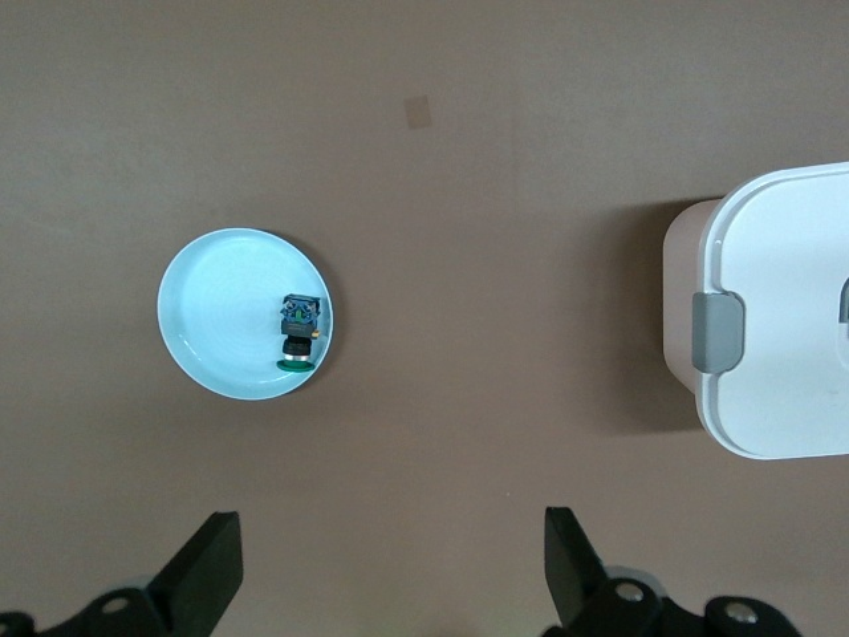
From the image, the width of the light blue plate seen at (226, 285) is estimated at 18.4cm.
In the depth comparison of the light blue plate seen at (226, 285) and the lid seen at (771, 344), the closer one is the lid.
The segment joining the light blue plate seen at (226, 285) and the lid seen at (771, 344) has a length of 51.0cm.
